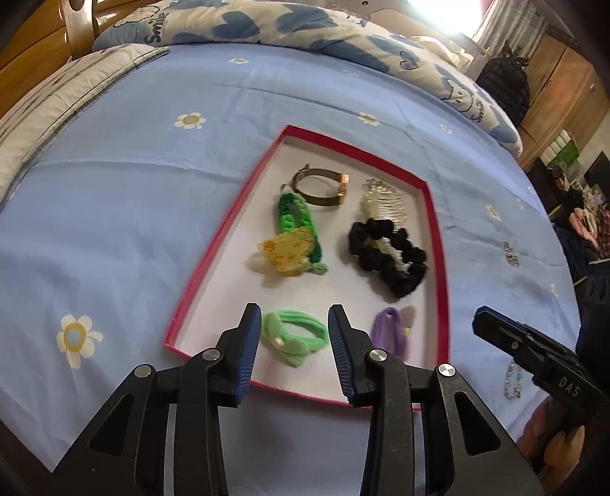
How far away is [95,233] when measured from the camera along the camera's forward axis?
6.55 inches

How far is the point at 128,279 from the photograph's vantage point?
157 mm

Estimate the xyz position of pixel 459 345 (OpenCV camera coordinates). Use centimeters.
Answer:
(17.9, 10.3, 19.5)

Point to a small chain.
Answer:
(511,253)

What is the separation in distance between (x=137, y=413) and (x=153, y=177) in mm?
236

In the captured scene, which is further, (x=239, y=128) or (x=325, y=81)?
(x=325, y=81)

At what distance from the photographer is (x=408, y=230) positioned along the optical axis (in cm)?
26.1

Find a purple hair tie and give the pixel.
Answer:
(388,334)

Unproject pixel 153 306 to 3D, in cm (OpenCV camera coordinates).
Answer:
(-10.7, 4.2, 15.3)

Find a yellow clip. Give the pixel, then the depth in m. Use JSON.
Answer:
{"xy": [291, 248], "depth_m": 0.178}

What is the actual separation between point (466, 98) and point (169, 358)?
3.767 ft

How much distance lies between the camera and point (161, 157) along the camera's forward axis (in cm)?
23.1

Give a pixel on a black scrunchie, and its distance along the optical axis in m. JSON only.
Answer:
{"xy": [388, 255], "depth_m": 0.204}

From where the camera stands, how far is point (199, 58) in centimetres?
40.8

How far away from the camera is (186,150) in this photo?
24.5 centimetres

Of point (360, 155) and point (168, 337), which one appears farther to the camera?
point (360, 155)

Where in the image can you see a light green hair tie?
(295, 334)

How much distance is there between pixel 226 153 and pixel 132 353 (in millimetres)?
232

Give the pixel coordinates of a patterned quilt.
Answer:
(266,23)

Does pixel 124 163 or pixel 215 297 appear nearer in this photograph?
pixel 215 297

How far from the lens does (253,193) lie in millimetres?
231

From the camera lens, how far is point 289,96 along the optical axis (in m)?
0.36

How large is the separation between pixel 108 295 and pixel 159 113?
28.4 centimetres
